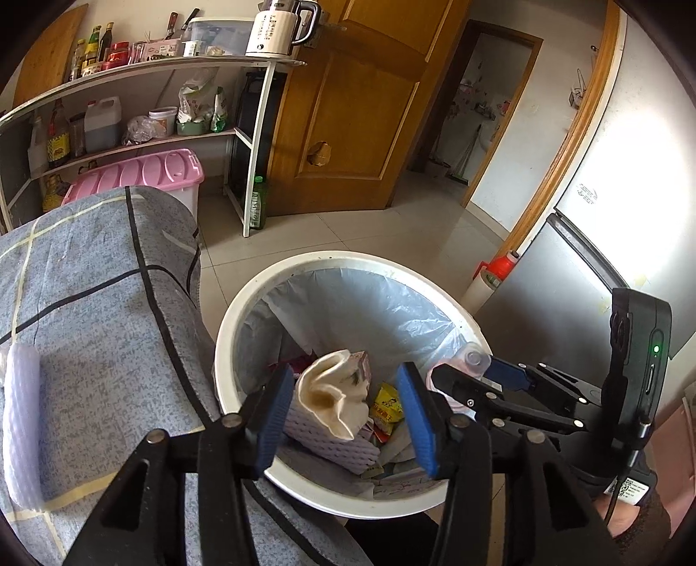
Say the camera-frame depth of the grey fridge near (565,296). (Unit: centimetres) 45.3 cm.
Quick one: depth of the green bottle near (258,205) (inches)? 39.3 in.
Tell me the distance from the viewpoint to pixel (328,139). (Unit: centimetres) 102.9 cm.
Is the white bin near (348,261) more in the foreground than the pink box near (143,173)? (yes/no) Yes.
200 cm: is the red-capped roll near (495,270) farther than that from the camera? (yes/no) No.
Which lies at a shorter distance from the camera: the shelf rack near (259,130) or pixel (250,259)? The shelf rack near (259,130).
